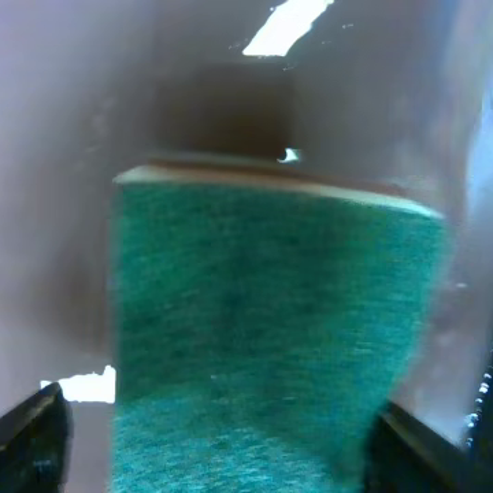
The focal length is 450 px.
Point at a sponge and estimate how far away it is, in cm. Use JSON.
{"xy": [275, 266], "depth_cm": 7.3}
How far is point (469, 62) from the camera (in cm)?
9.0
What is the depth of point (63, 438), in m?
0.09
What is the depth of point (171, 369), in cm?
8.0
